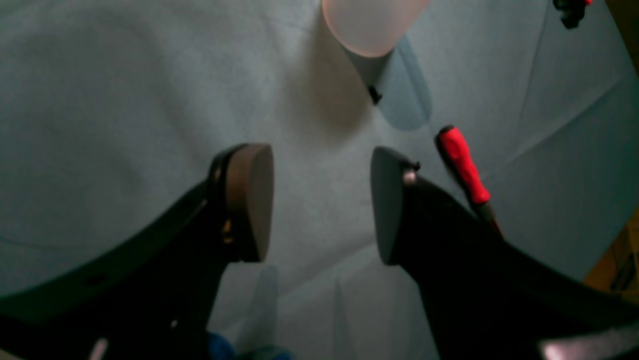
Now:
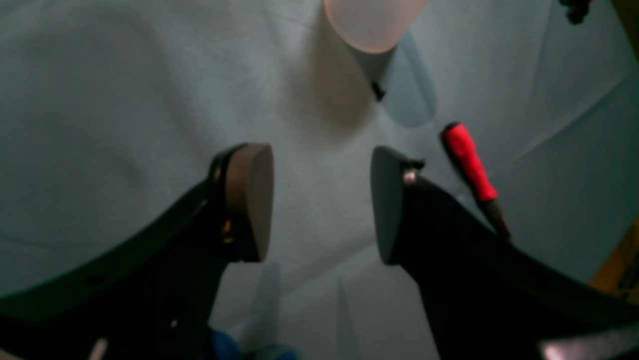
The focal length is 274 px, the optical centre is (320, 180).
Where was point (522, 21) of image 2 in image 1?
[517, 26]
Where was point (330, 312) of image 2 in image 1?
[326, 313]
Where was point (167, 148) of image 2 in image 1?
[165, 150]
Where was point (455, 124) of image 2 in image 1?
[450, 127]
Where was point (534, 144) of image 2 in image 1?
[528, 147]
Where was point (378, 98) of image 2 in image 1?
[375, 101]
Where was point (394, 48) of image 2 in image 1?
[391, 52]
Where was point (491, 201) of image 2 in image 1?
[484, 203]
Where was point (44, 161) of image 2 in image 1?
[42, 163]
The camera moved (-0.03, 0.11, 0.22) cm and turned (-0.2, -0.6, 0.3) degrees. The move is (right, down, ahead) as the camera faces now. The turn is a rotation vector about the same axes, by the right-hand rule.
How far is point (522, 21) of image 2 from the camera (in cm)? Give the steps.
In image 1: (517, 26)
Lens distortion: small
Corrected for the turn = (517, 26) rotated by (0.2, 0.6, -0.3) degrees = (521, 23)
Shift in y = 23 − 21 = 2 px, too small to triangulate
Depth ≈ 35.7 cm
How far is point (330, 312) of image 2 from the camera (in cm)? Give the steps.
In image 1: (326, 313)
Lens distortion: small
Corrected for the turn = (326, 313) rotated by (0.2, 0.6, -0.3) degrees = (330, 312)
Shift in x = 330 − 330 = 0 px, too small to triangulate
Depth ≈ 20.6 cm
